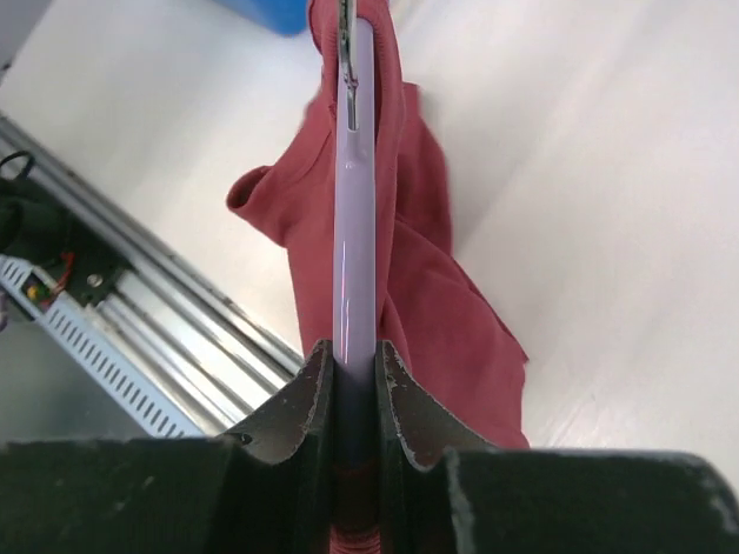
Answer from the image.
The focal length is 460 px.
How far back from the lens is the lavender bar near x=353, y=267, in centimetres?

12.6 centimetres

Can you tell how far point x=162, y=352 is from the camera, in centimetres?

45.7 centimetres

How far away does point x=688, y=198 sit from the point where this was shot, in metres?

0.355 metres

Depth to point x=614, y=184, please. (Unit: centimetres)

37.2 centimetres

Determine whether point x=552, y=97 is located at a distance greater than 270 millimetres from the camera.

Yes

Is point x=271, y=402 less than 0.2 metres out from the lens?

Yes

